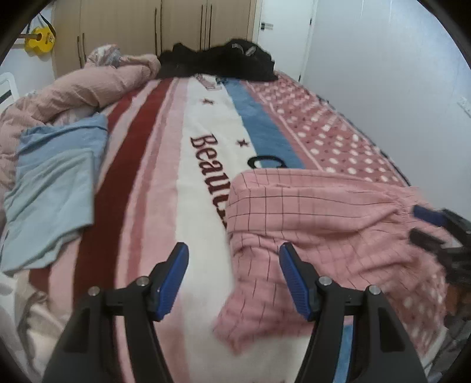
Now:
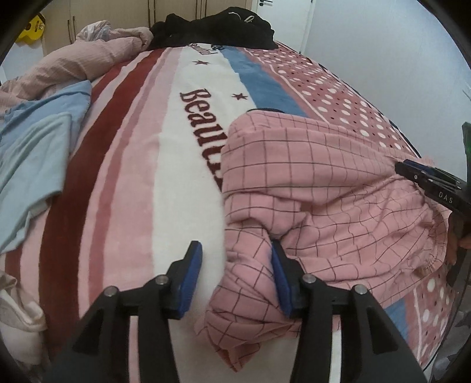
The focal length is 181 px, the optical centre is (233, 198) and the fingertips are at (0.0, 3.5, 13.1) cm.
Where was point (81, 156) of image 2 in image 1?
[107, 192]
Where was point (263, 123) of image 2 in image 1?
[253, 182]
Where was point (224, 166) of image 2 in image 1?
[227, 214]
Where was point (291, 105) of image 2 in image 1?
[286, 149]
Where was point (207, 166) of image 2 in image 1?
[217, 212]
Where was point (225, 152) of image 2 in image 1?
[227, 204]
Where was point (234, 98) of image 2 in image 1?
[237, 145]
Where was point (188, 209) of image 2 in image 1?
[204, 246]
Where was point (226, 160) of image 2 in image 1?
[227, 210]
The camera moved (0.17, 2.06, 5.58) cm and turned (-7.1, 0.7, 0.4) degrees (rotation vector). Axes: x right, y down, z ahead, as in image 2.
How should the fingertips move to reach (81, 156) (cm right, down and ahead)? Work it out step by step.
Match in image 1: (107, 192)
Lens distortion: too large to triangulate
Estimated depth ≈ 17.5 cm
Right of the camera ≈ -20.7 cm
Down from the camera ≈ -5.7 cm
Offset = (right, down, depth) − fingertips = (-20.7, -5.7, 17.5) − (0.0, 3.5, 13.1) = (-20.7, -9.2, 4.4) cm
Between the fingers? no
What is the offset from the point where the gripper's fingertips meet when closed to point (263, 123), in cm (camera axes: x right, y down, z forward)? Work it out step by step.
Match in image 1: (253, 182)
Lens distortion: too large to triangulate
Estimated depth ≈ 14.2 cm
Right of the camera ≈ 2.5 cm
Down from the camera ≈ -6.4 cm
Offset = (right, down, depth) − fingertips = (2.5, -6.4, 14.2) − (0.0, 3.5, 13.1) = (2.5, -9.9, 1.1) cm
Between the fingers? no
